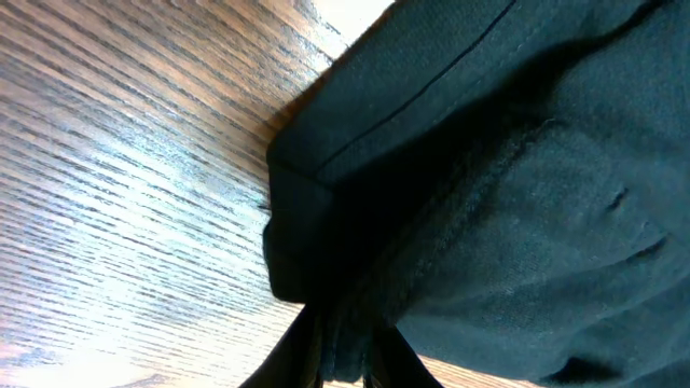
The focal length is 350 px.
Would you say pixel (244, 109) is behind pixel (463, 288), depth-wise, from the camera's view? (Y/N) N
Could you estimate how far pixel (668, 220) is from the camera (metres)? Digits only. 0.124
depth from camera for pixel (312, 244)
In metres, please. Digits only. 0.105
Can you tell how far pixel (355, 135) is from the camera (metres)? Digits only. 0.092
